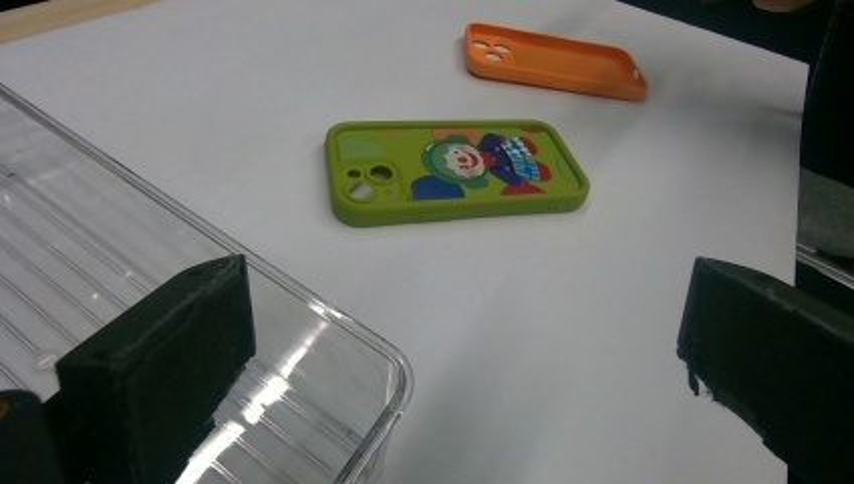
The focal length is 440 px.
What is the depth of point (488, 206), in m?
0.240
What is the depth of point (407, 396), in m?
0.170
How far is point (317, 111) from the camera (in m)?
0.290
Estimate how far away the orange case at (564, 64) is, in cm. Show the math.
Real size ≈ 15.2 cm
Edge pixels: (468, 48), (643, 77)
Apparent size = √((643 − 468)² + (77 − 48)²) = 177 px
Depth = focal length × real size / apparent size = 440 × 15.2 / 177 = 37.8 cm
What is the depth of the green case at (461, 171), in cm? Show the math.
Real size ≈ 15.0 cm
Edge pixels: (329, 173), (581, 170)
Apparent size = √((581 − 329)² + (173 − 170)²) = 252 px
Depth = focal length × real size / apparent size = 440 × 15.0 / 252 = 26.2 cm
